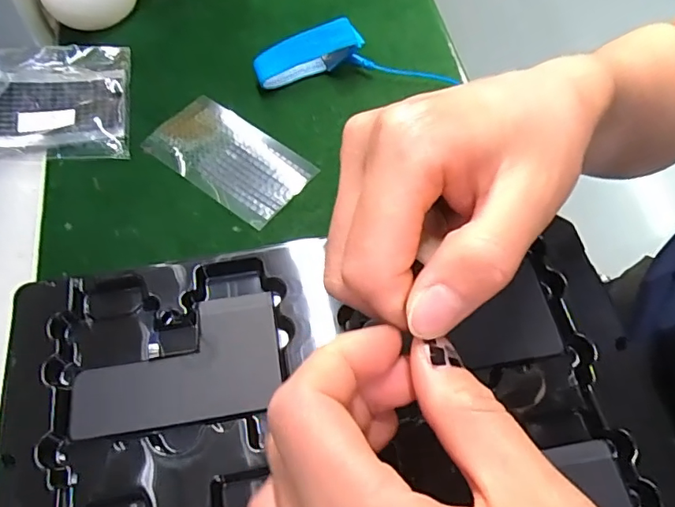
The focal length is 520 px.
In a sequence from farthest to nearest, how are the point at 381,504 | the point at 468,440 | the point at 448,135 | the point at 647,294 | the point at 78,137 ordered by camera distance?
1. the point at 78,137
2. the point at 647,294
3. the point at 448,135
4. the point at 468,440
5. the point at 381,504

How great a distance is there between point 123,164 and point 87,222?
4.4cm

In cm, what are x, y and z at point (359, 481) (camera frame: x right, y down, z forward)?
(0.5, 4.8, 10.9)

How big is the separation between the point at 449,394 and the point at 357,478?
0.04m

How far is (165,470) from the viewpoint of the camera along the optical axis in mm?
218

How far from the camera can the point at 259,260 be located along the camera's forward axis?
0.27m

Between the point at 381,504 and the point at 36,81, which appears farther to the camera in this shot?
the point at 36,81

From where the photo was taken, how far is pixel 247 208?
32.6 centimetres

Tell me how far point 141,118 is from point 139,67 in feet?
0.15

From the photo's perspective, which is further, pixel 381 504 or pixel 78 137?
pixel 78 137

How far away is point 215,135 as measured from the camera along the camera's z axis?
349mm

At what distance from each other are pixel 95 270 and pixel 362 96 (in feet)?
0.68

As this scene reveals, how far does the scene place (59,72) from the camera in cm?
36.0

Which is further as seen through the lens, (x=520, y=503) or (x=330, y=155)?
(x=330, y=155)

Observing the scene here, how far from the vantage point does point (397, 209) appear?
0.15 m

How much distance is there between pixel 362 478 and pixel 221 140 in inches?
11.05

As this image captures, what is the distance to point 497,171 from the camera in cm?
15.6

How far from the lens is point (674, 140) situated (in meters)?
0.32

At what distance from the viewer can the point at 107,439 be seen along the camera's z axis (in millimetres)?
229

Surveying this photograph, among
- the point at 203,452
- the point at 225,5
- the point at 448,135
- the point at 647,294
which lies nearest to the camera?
the point at 448,135

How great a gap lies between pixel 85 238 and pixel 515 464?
28.0 cm

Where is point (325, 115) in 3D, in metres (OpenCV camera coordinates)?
(-0.008, -0.093, 0.350)

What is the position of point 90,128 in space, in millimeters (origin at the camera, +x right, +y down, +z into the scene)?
(-163, -82, 342)
